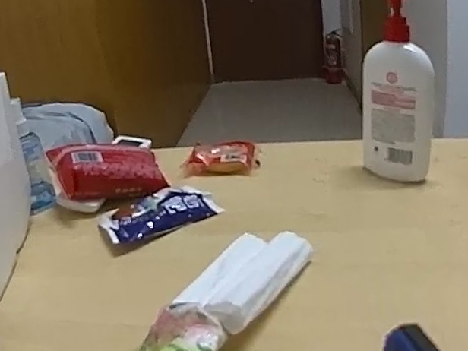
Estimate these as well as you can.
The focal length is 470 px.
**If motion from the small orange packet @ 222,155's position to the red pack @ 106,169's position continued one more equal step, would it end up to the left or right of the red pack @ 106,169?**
left

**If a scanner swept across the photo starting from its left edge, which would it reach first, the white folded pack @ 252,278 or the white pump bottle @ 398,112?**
the white folded pack

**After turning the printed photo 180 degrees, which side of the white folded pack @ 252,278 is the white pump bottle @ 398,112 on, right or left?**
left

